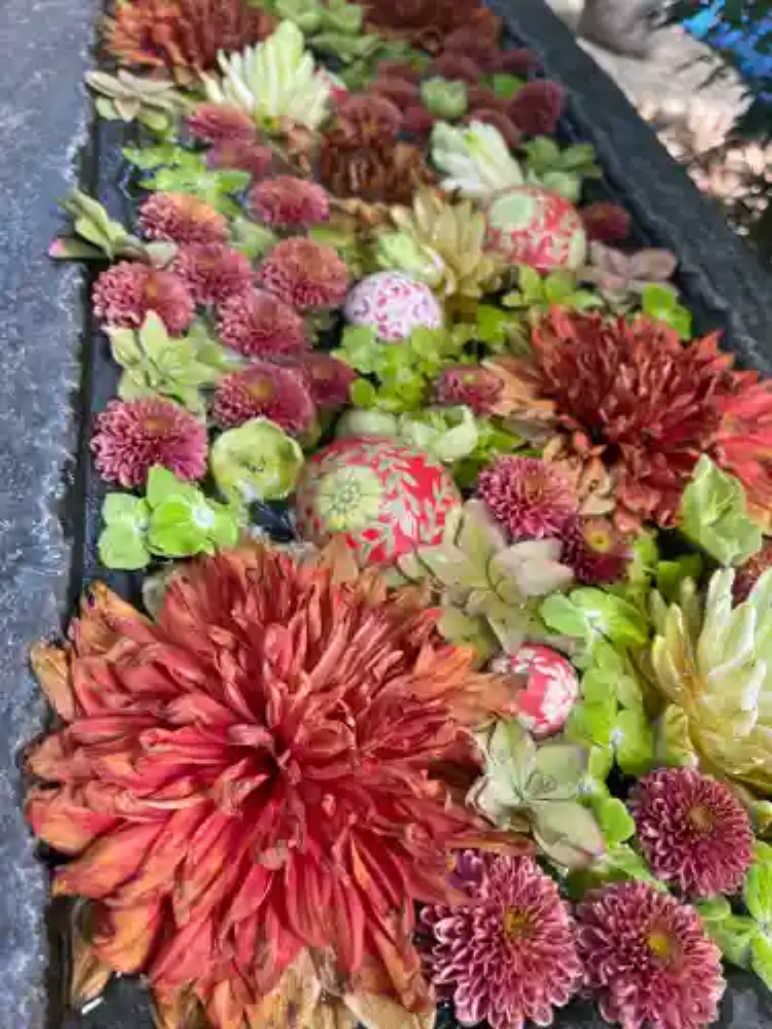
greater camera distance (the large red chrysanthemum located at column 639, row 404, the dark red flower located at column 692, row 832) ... large red chrysanthemum
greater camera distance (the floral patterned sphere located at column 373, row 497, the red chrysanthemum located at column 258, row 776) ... floral patterned sphere
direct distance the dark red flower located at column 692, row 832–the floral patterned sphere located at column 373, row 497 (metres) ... 0.17
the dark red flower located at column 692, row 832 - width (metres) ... 0.05
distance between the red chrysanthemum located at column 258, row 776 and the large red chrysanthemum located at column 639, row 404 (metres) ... 0.23
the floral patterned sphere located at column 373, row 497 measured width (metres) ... 0.06
